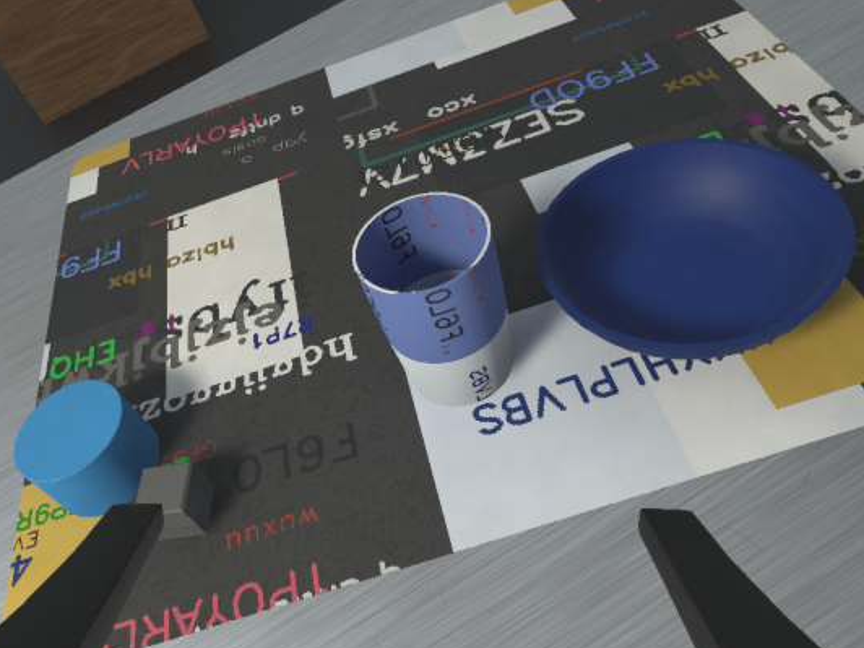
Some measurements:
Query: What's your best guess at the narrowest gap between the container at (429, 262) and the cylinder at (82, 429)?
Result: 11.3 cm
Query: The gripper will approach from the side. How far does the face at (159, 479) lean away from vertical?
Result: 90 degrees
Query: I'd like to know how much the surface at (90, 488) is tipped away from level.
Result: 90 degrees
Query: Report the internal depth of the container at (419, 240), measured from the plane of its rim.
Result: 6.7 cm
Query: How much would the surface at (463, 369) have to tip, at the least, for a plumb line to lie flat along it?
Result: 3 degrees
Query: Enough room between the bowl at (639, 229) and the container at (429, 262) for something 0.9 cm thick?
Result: Yes
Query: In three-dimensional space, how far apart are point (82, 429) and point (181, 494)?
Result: 5.6 cm
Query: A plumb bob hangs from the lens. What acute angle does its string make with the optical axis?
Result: 42 degrees
